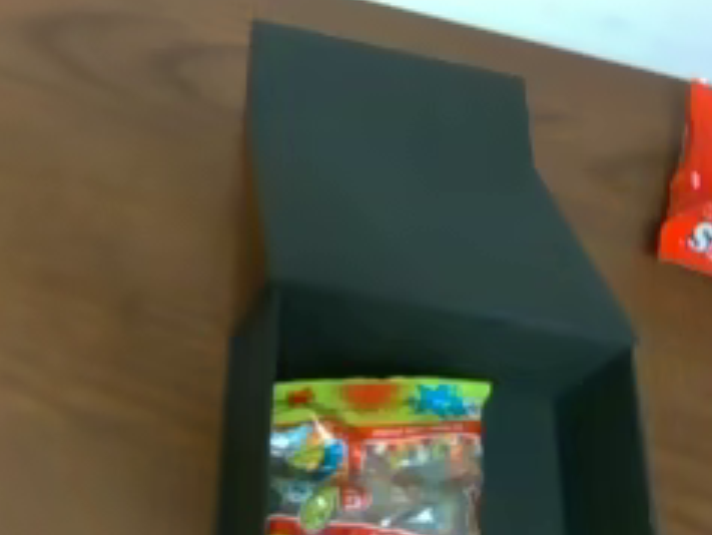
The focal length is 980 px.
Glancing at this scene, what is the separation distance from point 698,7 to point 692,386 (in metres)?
0.278

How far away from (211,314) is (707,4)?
0.435 metres

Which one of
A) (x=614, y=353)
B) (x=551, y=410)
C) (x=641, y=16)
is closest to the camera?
(x=614, y=353)

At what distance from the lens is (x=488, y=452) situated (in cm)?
57.7

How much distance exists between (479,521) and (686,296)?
24.3cm

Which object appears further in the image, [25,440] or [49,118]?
[49,118]

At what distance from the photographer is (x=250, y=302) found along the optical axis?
1.856ft

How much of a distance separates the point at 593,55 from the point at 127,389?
0.449 m

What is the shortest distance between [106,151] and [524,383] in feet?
0.909

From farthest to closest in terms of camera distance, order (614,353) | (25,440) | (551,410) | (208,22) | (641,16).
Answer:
(641,16), (208,22), (551,410), (614,353), (25,440)

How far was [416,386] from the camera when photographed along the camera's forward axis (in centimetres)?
54.7

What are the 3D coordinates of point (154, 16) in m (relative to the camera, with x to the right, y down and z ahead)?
(-0.136, -0.169, 0.643)

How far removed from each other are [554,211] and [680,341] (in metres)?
0.115

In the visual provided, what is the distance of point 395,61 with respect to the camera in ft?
2.277

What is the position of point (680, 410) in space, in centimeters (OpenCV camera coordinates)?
(19.0, 8.6, 64.1)

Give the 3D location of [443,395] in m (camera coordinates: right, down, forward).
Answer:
(0.044, 0.069, 0.552)

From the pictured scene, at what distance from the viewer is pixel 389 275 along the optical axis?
519 mm

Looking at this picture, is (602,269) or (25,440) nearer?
(25,440)

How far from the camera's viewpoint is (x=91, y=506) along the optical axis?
0.480m

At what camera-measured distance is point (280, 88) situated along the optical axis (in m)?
0.646

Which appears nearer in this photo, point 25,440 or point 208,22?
point 25,440

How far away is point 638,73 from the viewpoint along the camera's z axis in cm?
77.8

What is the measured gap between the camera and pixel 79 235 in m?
0.546
